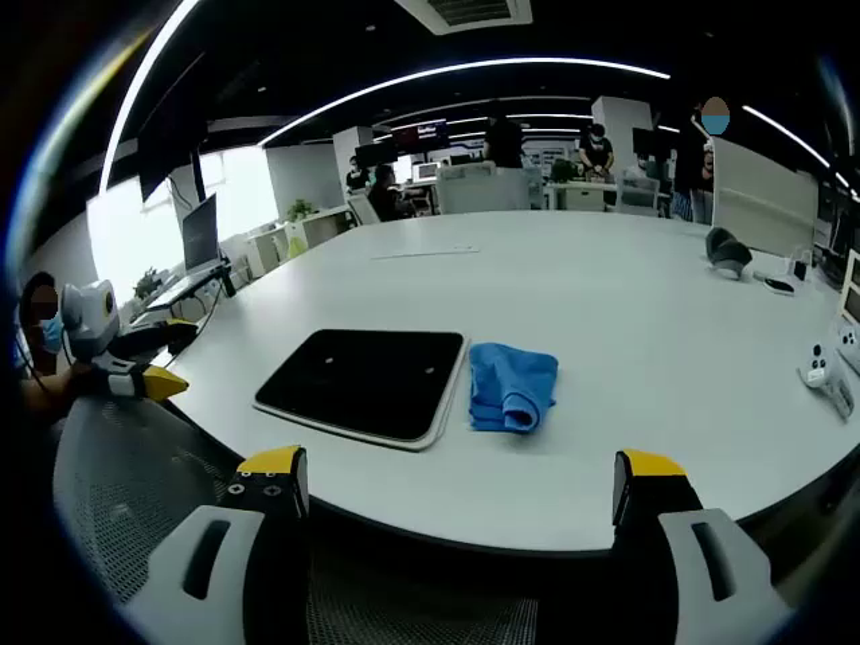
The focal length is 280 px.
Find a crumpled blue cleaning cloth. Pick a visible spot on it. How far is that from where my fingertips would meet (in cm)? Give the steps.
Where the fingertips would meet: pixel (470, 443), depth ~ 12.8 cm
Crumpled blue cleaning cloth: pixel (512, 389), depth ~ 20.7 cm
Ahead = object depth - fingertip depth = 20.7 - 12.8 = 7.9 cm
Right of the fingertips ~ 3.8 cm
Down from the fingertips ~ -0.9 cm
Total distance = sqrt(ahead**2 + right**2 + down**2) = sqrt(7.9**2 + 3.8**2 + (-0.9)**2) = 8.8 cm
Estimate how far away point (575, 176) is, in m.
3.143
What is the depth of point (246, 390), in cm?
29.7
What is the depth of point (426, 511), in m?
0.160
